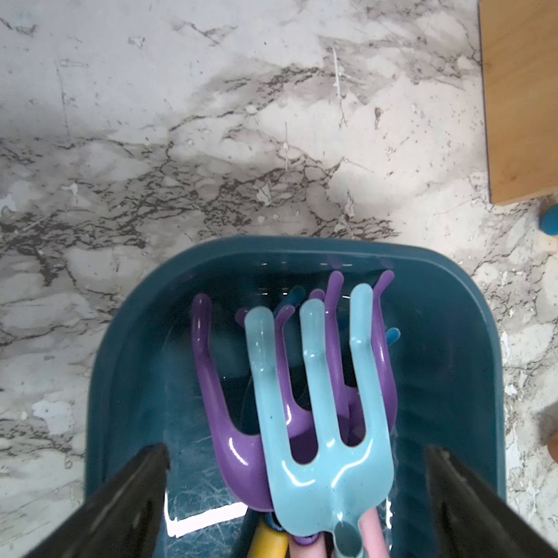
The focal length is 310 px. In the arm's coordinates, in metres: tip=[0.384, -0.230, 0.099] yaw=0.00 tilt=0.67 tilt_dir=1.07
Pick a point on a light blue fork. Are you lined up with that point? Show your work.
Light blue fork: at (319, 435)
Spot straight below the gripper: (266, 429)
Gap right in the image ~ 0.021 m
Gap up in the image ~ -0.003 m
Image right, in the arm's axes = (cos(yaw), sin(yaw)) = (cos(0.00), sin(0.00)) = (1.000, 0.000)
Image up, in the arm's axes = (-sin(yaw), cos(yaw)) = (0.000, 1.000)
Move = gap right * image right + gap up * image up = 0.021 * (1.000, 0.000) + (-0.003) * (0.000, 1.000) = (0.021, -0.003) m
Goal = tip + move = (0.384, -0.230) + (0.021, -0.003) = (0.405, -0.233) m
Distance to move = sqrt(0.021**2 + (-0.003)**2) = 0.021 m
Lined up (within 0.02 m)? 0.021 >= 0.02, so no
